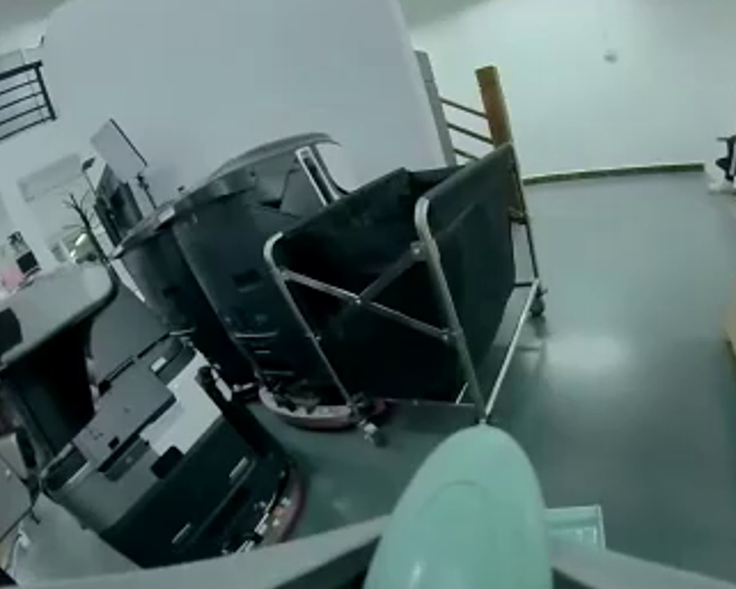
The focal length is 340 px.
Q: How much distance separates the camera from point (695, 99)?
A: around 90.9 inches
Q: How far away does point (512, 344) sit from the point where this was shot?
A: around 44.2 inches
Q: Depth reading at point (734, 349)?
A: around 30.5 inches
Q: Now determine: point (349, 411) or point (558, 399), which is farther from the camera?
A: point (349, 411)
Q: depth of point (507, 354)
A: around 42.9 inches
Q: Compute the depth of point (613, 111) in camera coordinates.
A: around 112.4 inches
